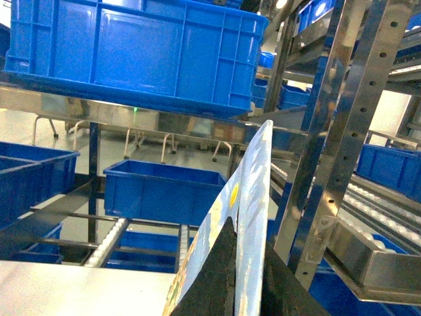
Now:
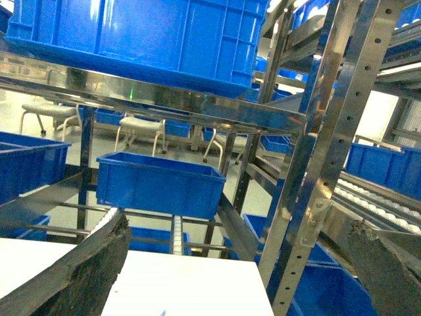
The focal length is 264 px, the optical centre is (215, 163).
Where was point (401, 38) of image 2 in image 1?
[412, 41]
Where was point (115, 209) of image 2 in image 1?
[123, 220]
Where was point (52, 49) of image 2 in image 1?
[50, 80]
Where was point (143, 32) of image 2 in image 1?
[138, 59]
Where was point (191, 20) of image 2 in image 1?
[186, 44]
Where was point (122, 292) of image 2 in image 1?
out of view
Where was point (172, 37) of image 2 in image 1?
[167, 62]
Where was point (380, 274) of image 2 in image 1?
on the gripper
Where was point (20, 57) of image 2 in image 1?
[20, 88]
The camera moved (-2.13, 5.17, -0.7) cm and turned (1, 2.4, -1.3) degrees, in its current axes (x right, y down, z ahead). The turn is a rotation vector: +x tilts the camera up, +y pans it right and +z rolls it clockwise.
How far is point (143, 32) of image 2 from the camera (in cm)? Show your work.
In image 1: (138, 59)
Lens distortion: small
With the camera's turn undone = (138, 59) rotated by (-1, -2.4, 1.3) degrees = (129, 61)
Disparity in y = 61 - 32 = 29 px
Pixels from centre = 61 - 163 = -102 px
Depth = (focal length * move down - pixels from centre * move ahead) / disparity = (264 * 5.17 - (-102) * (-0.7)) / 29 = (1364.88 - 71.4) / 29 = 1293.48 / 29 = 44.6 cm
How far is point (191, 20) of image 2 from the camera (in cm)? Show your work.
In image 1: (186, 44)
Lens distortion: small
With the camera's turn undone = (186, 44) rotated by (-1, -2.4, 1.3) degrees = (178, 48)
Disparity in y = 48 - 20 = 28 px
Pixels from centre = 48 - 163 = -115 px
Depth = (focal length * move down - pixels from centre * move ahead) / disparity = (264 * 5.17 - (-115) * (-0.7)) / 28 = (1364.88 - 80.5) / 28 = 1284.38 / 28 = 45.9 cm
